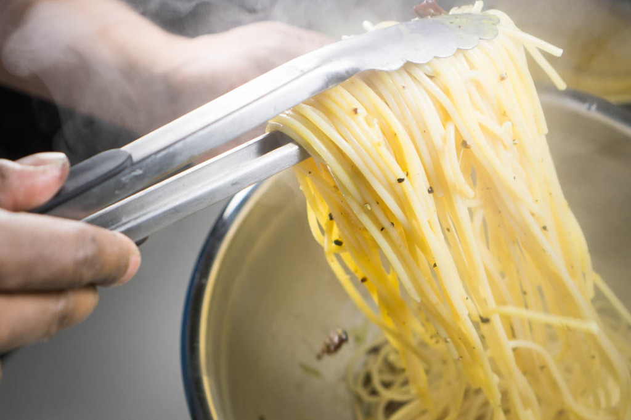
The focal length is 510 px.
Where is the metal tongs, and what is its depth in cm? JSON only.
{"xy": [173, 149], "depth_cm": 19.5}
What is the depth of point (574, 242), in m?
0.279
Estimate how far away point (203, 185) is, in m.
0.210
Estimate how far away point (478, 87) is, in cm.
25.7
